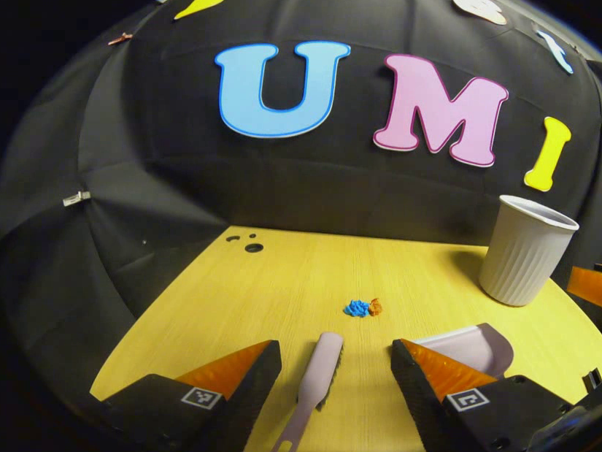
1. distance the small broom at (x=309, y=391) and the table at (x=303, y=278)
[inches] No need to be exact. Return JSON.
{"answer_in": 13}
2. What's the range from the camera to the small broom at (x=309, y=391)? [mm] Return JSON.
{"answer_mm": 204}
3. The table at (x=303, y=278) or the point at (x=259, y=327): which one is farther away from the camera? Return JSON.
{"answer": "table at (x=303, y=278)"}
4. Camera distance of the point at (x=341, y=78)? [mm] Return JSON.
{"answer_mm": 454}
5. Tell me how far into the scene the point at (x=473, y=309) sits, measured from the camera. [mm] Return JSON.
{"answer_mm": 374}
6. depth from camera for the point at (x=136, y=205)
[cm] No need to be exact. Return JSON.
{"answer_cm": 62}
